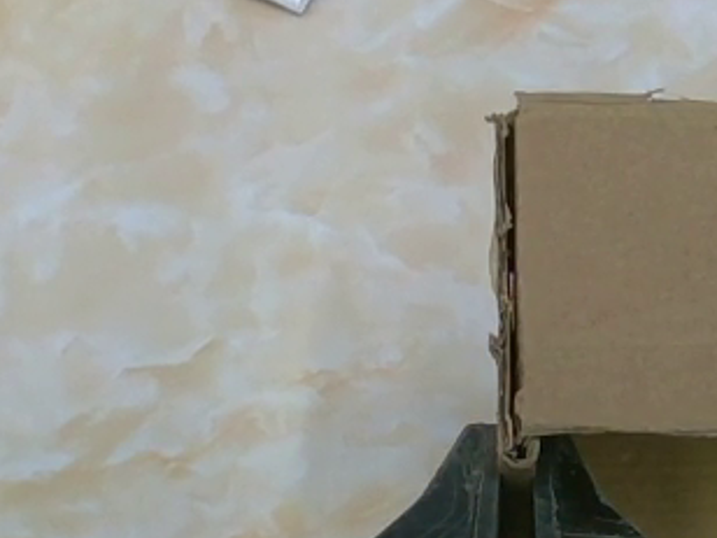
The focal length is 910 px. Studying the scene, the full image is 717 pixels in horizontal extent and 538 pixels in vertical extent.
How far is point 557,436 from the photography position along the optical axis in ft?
0.44

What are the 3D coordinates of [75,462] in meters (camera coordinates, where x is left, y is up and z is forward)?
(0.074, -0.052, 0.255)

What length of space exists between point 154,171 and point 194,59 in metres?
0.05

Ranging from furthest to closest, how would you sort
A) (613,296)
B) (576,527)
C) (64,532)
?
(64,532)
(613,296)
(576,527)

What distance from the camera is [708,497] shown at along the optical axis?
0.20 metres

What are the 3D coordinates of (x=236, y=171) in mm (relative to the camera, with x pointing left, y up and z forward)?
(38, 31, 305)

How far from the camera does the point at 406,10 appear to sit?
0.34 m

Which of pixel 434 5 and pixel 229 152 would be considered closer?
pixel 229 152

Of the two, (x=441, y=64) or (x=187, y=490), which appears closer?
(x=187, y=490)

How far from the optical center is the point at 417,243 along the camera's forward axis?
0.926 ft

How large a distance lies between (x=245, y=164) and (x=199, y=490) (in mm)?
110

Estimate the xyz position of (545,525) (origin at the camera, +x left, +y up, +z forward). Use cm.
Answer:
(-2.0, -2.8, 9.7)

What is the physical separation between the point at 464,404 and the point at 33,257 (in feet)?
0.46

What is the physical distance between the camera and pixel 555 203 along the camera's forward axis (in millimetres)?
130

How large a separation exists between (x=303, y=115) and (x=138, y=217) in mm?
63

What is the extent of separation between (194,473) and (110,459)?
0.076 feet

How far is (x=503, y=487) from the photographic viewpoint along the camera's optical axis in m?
0.12

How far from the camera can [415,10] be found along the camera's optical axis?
0.34 meters

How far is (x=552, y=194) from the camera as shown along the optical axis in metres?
0.13

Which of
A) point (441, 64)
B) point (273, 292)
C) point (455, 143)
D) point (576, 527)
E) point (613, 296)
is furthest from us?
point (441, 64)

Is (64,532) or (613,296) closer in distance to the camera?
(613,296)

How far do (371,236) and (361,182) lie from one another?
21 millimetres

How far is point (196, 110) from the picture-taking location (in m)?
0.32
